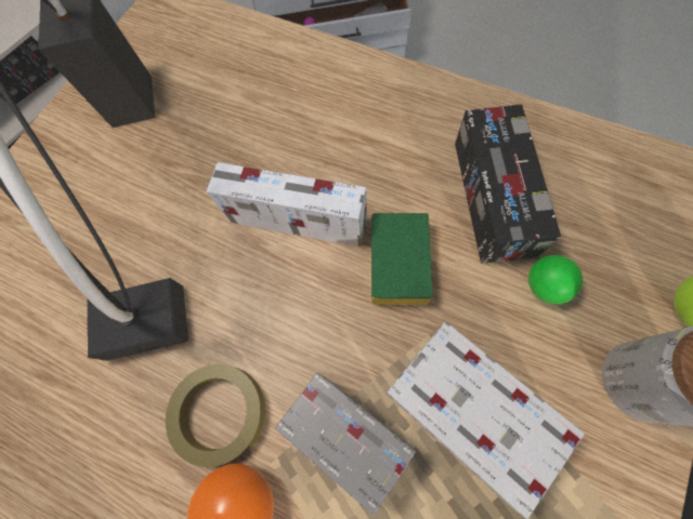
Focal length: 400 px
Which is closer to the camera if you compare the sponge @ 401,258 and the spot at 527,37?
A) the sponge @ 401,258
B) the spot at 527,37
A) the sponge @ 401,258
In this image, is the spot at 418,270 over 120 centimetres away from the camera?
A) Yes
B) No
B) No
Along the viewing direction, how far away is the box @ 290,203?
A) 26.7 centimetres
B) 78.9 centimetres
C) 15.5 centimetres
D) 45.9 centimetres
D) 45.9 centimetres
Quick one: the spot at 620,362 or the spot at 22,357, which is farther out from the camera?
A) the spot at 22,357
B) the spot at 620,362
A) the spot at 22,357
Depth estimate for the spot at 395,334, please.
A) 91.3 centimetres
B) 320.0 centimetres
C) 171.0 centimetres
D) 48.8 centimetres
D) 48.8 centimetres
At what distance from the camera does the spot at 216,513 appear?
A) 13.5 centimetres
B) 22.3 centimetres
C) 36.8 centimetres
C) 36.8 centimetres
I'd like the distance from the camera to the spot at 395,397.
A) 21.8 centimetres
B) 76.8 centimetres
C) 144.2 centimetres
D) 40.9 centimetres
D) 40.9 centimetres
What is the direct line distance between the box @ 290,203 and the spot at 620,362?
A) 39.2 centimetres
B) 26.8 centimetres
C) 57.4 centimetres
D) 18.3 centimetres
A) 39.2 centimetres
